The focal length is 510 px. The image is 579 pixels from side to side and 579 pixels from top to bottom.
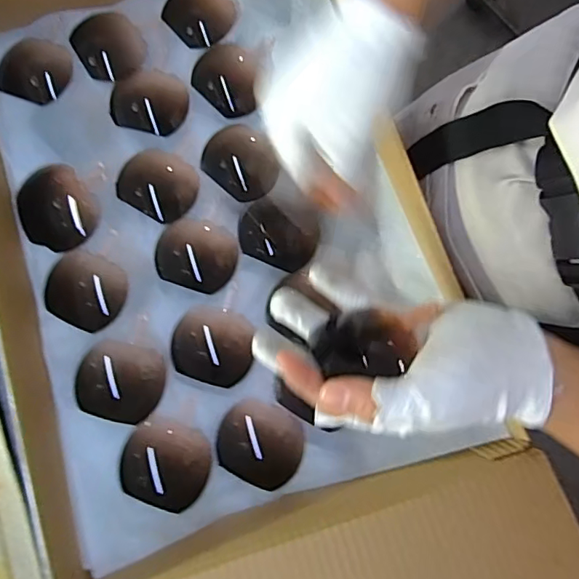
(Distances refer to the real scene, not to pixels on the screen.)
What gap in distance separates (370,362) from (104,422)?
0.688 feet

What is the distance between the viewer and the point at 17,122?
1.313ft

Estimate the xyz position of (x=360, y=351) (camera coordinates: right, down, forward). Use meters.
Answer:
(0.042, 0.034, 0.331)

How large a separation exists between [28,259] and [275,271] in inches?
7.99

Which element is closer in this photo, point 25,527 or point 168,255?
point 25,527

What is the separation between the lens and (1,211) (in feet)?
1.285

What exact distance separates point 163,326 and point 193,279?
0.050 meters

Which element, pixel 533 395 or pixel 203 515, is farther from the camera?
pixel 203 515

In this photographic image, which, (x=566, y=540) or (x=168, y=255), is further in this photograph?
(x=168, y=255)

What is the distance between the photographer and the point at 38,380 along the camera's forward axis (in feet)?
1.286

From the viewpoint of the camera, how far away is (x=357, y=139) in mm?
274

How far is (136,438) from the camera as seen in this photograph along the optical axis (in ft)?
1.419

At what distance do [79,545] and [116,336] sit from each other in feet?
0.459

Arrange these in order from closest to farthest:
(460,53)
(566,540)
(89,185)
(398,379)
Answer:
(398,379) < (566,540) < (89,185) < (460,53)

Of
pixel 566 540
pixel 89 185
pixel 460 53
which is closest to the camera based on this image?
pixel 566 540

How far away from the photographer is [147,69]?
420 mm

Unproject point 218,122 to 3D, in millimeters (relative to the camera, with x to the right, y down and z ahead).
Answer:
(-64, -149, 427)

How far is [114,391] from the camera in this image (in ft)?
1.388

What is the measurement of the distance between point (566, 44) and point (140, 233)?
0.336 m

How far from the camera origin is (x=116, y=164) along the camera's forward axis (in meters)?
0.419

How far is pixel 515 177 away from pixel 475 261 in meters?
0.079

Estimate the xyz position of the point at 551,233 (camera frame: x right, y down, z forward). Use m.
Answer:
(0.156, -0.038, 0.320)

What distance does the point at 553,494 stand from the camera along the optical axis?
366 mm
